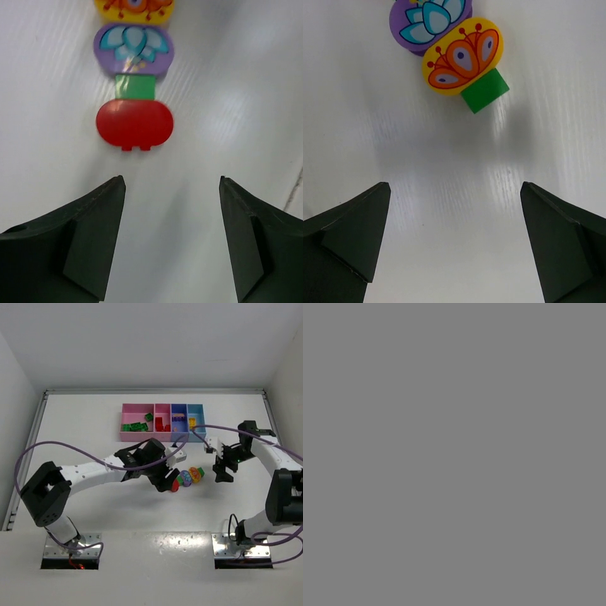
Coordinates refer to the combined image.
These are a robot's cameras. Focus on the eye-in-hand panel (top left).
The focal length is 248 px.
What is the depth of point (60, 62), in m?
0.211
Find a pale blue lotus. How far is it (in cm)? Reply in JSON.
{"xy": [134, 47], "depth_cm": 19.2}
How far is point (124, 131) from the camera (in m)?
0.200
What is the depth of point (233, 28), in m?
0.238
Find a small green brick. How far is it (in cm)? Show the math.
Location: (134, 86)
Edges: (114, 86), (155, 87)
Apparent size = sqrt((155 - 114)^2 + (87 - 86)^2) = 41 px
Physical size ≈ 3.2 cm
Depth = focal length * physical size / apparent size = 248 * 3.2 / 41 = 19.4 cm
